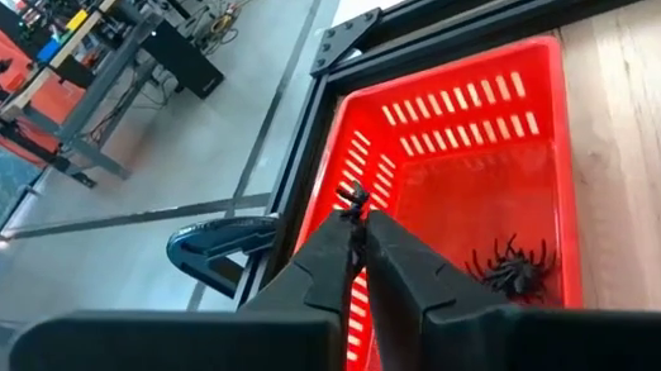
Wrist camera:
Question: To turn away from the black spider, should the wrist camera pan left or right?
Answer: Left

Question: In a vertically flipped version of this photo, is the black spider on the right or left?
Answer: Right

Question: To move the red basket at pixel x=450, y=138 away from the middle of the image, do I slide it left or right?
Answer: Right

